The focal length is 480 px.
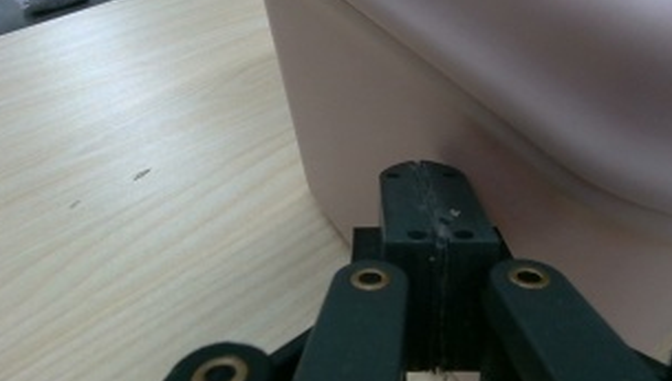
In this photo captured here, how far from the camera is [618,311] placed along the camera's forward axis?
8.8 cm

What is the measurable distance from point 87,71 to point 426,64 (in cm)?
29.8

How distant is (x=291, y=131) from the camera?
0.879 ft

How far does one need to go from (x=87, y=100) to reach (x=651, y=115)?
312 millimetres

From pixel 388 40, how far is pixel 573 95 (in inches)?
1.65

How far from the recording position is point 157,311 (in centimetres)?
20.3

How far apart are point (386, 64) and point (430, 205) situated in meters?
0.04

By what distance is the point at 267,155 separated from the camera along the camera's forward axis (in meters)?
0.26

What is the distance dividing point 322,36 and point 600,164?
0.09 m

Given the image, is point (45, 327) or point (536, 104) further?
point (45, 327)

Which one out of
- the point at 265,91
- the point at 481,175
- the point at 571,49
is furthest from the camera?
the point at 265,91

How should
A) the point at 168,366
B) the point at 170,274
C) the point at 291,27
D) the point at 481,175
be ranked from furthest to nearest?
the point at 170,274 → the point at 168,366 → the point at 291,27 → the point at 481,175

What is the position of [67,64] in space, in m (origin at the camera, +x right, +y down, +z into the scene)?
(-0.178, -0.084, 0.331)

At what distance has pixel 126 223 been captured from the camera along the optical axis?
23.5 cm

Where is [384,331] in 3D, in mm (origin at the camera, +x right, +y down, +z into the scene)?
(6, 18, 61)

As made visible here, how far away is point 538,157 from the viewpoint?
0.255 ft

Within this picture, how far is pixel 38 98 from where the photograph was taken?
1.011 ft

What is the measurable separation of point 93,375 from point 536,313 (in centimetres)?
17.9

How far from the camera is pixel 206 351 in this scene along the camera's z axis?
64 millimetres

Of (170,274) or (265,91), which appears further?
(265,91)

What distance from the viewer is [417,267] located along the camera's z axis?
0.261ft

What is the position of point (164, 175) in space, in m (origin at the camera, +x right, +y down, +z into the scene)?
(-0.087, -0.008, 0.253)

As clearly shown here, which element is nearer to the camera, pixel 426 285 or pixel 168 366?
pixel 426 285
